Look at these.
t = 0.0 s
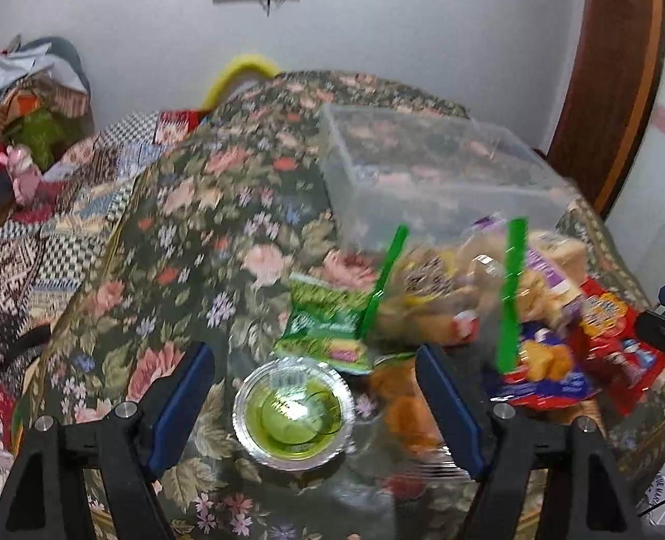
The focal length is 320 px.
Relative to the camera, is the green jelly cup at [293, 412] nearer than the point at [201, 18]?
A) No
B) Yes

B

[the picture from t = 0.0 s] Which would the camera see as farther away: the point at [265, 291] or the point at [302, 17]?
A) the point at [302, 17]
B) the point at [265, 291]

A

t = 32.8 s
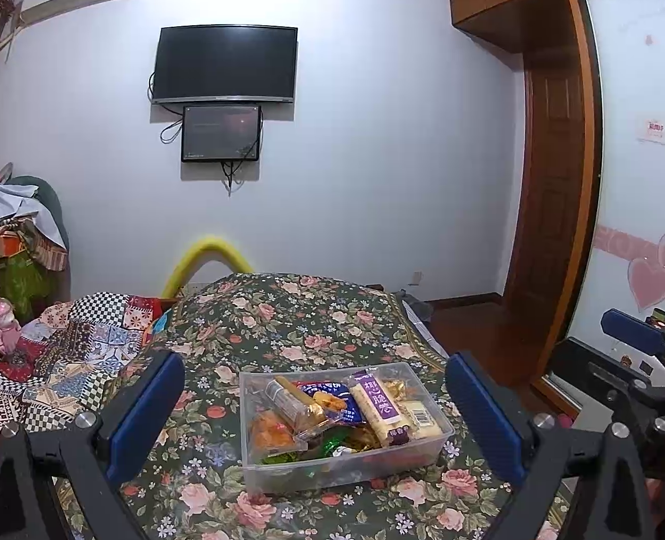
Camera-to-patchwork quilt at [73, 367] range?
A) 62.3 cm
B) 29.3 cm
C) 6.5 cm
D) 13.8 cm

A

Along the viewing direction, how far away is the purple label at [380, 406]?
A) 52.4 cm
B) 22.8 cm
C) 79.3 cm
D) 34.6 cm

D

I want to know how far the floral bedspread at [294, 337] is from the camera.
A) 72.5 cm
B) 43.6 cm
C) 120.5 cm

A

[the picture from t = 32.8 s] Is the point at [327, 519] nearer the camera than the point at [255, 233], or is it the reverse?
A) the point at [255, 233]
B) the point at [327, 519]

B

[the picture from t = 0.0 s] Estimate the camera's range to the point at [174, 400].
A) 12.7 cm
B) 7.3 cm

B

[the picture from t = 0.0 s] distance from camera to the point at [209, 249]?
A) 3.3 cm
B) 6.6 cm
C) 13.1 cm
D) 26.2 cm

D

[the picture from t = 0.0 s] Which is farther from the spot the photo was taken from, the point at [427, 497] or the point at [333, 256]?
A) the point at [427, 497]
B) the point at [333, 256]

B

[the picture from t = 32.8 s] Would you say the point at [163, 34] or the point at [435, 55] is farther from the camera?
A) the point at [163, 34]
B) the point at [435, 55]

B

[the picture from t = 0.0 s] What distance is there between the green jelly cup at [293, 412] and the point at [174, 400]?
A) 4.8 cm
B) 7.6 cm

B

